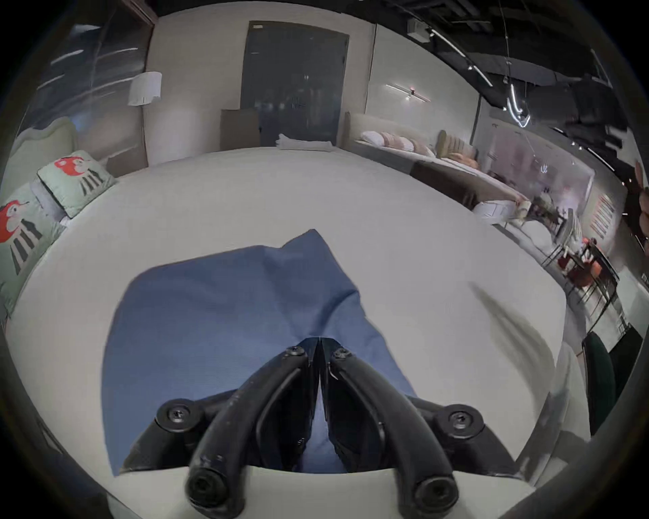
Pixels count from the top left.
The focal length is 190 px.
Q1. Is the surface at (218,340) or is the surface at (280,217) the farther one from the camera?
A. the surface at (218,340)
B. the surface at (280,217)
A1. B

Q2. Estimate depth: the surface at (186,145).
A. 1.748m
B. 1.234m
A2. A

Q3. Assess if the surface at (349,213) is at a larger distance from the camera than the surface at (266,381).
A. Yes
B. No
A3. A

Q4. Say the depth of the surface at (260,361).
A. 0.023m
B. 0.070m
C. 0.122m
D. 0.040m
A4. C

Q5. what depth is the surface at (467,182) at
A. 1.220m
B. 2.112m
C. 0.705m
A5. A

